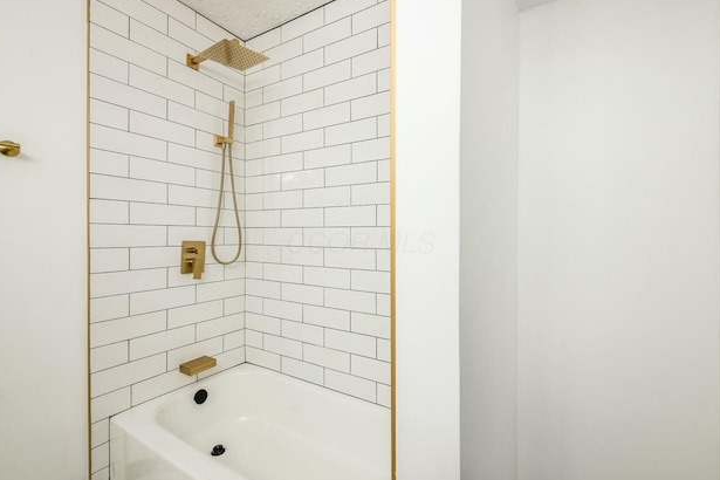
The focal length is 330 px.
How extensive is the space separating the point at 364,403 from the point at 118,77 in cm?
186

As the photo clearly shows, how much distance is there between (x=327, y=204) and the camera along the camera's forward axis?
5.66ft

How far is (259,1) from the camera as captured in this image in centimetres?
171

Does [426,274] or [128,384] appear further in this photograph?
[128,384]

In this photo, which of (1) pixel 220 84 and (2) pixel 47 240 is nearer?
(2) pixel 47 240

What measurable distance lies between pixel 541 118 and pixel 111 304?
198 cm

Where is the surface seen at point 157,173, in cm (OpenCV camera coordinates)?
(-98, -32, 162)

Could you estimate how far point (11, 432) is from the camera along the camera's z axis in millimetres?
1208

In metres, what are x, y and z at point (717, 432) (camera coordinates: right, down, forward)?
(1.15, 0.62, 1.07)

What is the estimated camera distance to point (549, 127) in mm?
1330

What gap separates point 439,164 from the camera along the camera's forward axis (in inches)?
31.3

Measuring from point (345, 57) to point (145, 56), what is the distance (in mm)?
940

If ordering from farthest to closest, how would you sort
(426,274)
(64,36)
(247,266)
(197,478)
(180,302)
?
(247,266), (180,302), (64,36), (197,478), (426,274)

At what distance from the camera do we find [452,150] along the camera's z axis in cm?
78

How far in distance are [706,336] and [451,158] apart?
109 centimetres

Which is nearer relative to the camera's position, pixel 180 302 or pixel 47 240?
pixel 47 240

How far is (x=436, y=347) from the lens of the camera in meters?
0.80

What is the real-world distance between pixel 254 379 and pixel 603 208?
76.1 inches

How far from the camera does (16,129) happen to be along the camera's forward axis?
122 centimetres

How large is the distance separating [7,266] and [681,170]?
7.75ft

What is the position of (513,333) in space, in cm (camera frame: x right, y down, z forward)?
(62, 38, 136)

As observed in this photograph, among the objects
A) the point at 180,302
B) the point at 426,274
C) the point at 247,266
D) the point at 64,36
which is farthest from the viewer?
the point at 247,266

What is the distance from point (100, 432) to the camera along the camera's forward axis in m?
1.43
